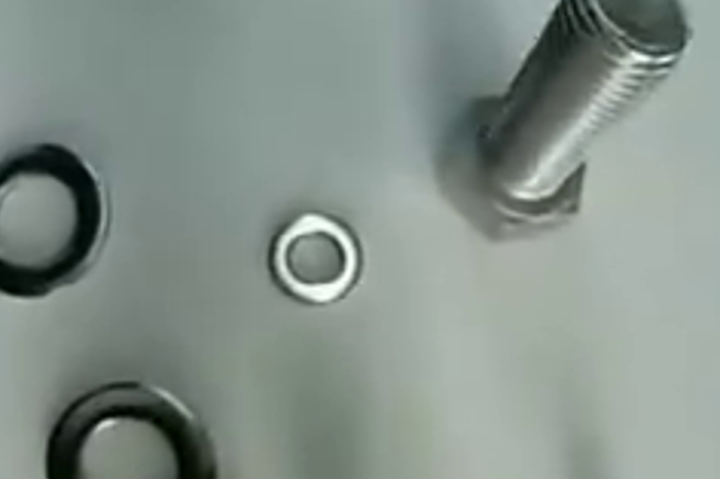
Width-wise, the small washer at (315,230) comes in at 0.019 m.
